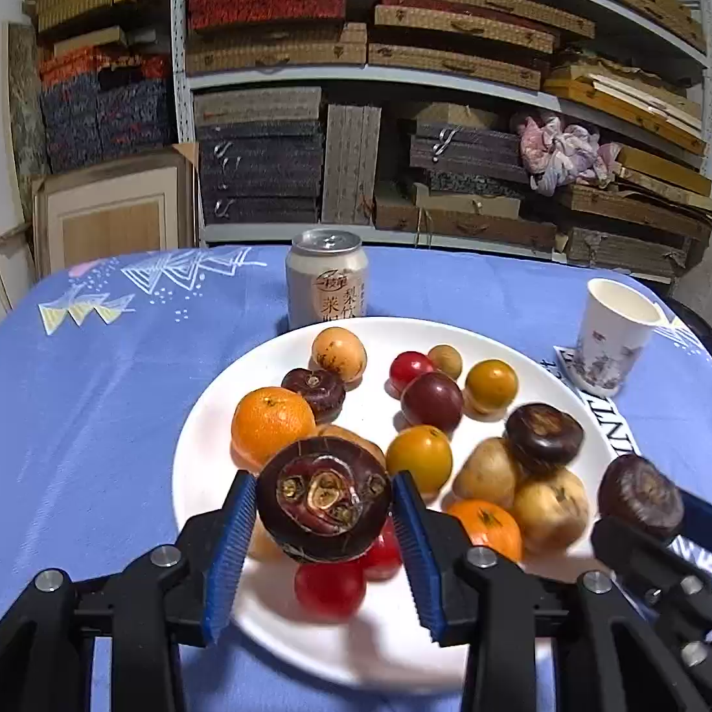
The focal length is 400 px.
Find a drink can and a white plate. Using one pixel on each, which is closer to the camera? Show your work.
Drink can: pixel (326, 265), depth ~ 28.1 cm
White plate: pixel (383, 648), depth ~ 14.5 cm
Depths: 14.5 < 28.1
Answer: white plate
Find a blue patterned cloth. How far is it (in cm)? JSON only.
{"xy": [37, 460], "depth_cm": 23.3}
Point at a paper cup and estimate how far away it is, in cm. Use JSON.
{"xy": [620, 317], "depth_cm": 23.5}
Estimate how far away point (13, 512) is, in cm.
19.8
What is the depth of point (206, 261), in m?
0.445
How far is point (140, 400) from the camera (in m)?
0.283
